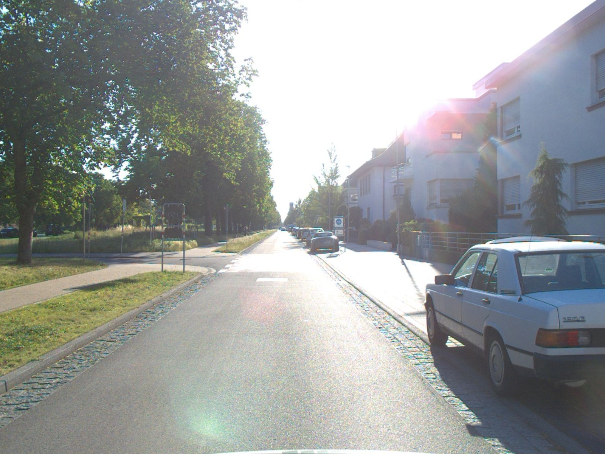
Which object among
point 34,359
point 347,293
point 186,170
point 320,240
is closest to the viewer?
point 34,359

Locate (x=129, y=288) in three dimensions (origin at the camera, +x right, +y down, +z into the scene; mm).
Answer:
(-4327, 1465, 15265)

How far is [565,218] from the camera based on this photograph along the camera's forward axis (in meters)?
20.9

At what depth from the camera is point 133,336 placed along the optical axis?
883cm

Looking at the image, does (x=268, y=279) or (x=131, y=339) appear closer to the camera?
(x=131, y=339)

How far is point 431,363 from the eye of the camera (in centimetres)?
738

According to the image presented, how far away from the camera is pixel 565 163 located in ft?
61.0

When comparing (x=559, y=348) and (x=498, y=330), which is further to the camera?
(x=498, y=330)

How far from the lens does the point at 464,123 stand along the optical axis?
40775 mm

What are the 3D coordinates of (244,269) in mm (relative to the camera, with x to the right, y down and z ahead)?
(-2168, 1528, 23003)

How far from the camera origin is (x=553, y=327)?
16.4ft

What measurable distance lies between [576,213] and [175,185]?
35.4 m

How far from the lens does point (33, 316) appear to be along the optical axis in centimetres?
1003

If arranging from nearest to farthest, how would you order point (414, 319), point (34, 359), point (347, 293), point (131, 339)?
1. point (34, 359)
2. point (131, 339)
3. point (414, 319)
4. point (347, 293)

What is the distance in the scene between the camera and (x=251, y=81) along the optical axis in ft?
63.0

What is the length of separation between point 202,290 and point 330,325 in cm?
657

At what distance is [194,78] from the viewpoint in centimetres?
1816

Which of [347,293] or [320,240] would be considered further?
[320,240]

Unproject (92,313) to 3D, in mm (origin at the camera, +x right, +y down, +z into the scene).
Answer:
(-3745, 1463, 10861)

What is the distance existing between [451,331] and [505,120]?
21.0m

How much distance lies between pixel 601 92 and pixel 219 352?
649 inches

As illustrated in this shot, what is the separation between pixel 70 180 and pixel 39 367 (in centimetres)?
1396

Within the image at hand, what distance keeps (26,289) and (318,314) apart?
700 centimetres
